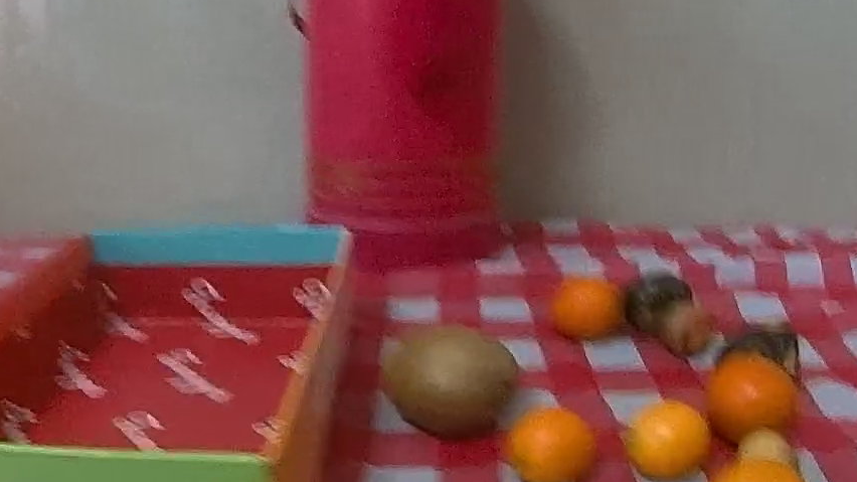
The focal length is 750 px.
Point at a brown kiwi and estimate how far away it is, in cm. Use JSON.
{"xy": [449, 377], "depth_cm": 32.3}
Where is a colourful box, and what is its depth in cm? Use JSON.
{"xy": [153, 377], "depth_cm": 36.8}
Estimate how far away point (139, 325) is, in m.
0.428
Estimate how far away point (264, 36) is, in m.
0.603
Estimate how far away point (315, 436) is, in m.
0.283
